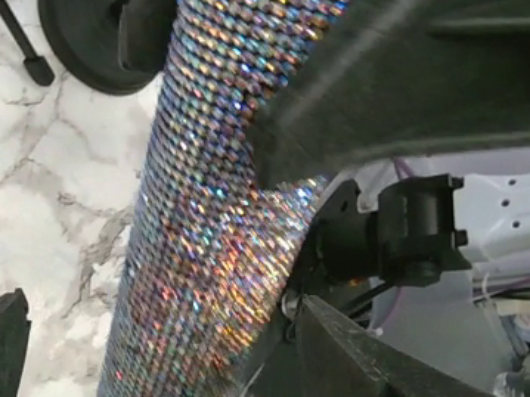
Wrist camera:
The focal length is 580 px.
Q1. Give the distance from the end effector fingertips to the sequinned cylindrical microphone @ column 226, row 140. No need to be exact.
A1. about 0.06 m

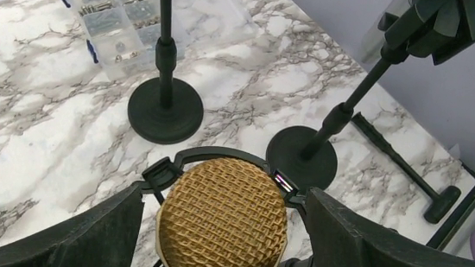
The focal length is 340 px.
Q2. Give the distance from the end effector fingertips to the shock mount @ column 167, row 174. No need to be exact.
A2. about 0.04 m

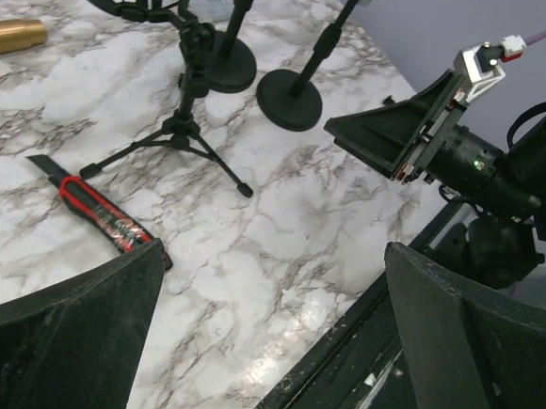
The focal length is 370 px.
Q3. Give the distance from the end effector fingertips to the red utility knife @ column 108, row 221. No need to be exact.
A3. about 0.30 m

